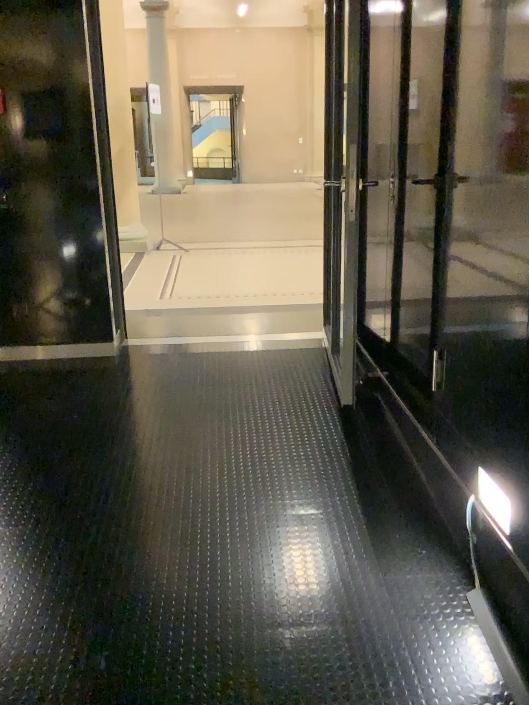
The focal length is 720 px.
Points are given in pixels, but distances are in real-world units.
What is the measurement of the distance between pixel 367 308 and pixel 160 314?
1.58 metres

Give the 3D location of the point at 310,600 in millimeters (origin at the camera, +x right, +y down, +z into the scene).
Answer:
(143, 778, 2247)

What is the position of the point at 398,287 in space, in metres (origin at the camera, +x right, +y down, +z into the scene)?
(0.72, -0.34, 3.85)

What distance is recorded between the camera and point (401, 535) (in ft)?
8.48

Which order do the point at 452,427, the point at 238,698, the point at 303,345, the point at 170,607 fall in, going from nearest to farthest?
the point at 238,698, the point at 170,607, the point at 452,427, the point at 303,345

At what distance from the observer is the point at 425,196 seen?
12.0ft

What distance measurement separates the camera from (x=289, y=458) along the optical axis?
10.2ft

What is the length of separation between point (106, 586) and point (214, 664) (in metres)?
0.52

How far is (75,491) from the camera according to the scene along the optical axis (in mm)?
2915

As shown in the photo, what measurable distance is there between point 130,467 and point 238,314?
2.06 metres

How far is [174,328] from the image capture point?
484cm

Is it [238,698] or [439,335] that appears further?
[439,335]

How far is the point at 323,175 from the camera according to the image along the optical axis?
382cm

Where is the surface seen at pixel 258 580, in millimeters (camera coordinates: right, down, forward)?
(-18, 746, 2351)

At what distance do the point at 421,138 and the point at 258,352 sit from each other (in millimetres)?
1613

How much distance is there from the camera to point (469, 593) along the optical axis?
226cm

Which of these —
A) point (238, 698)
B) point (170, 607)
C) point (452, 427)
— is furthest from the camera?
point (452, 427)

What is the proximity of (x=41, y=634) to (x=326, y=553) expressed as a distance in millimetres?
951

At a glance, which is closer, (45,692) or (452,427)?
(45,692)

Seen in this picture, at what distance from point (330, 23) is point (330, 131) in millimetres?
517

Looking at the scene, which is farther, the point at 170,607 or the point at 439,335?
the point at 439,335

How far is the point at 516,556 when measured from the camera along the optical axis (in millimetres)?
1924

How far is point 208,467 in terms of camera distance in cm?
305
